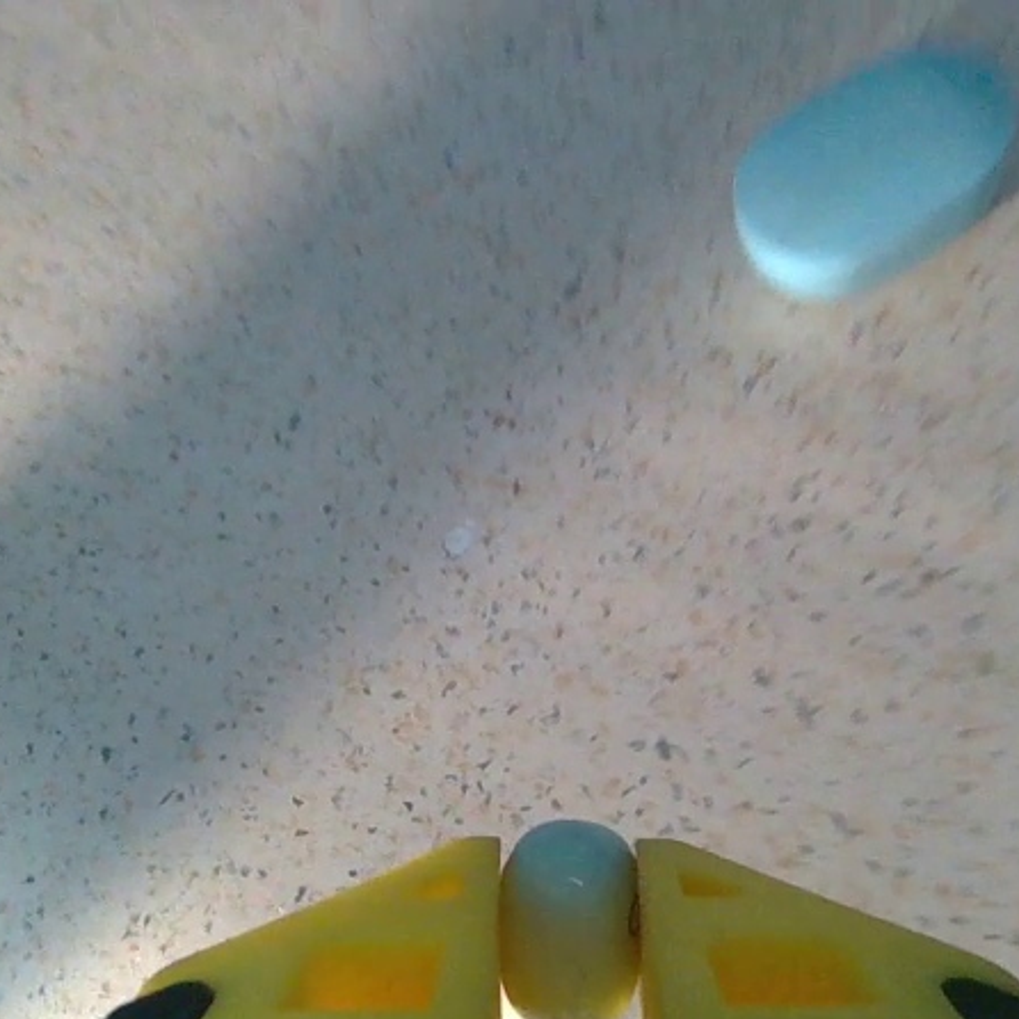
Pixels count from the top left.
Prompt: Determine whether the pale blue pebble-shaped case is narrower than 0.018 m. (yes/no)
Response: no

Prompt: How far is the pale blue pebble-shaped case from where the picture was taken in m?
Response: 0.184 m

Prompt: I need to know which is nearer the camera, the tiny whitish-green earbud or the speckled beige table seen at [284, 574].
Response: the tiny whitish-green earbud

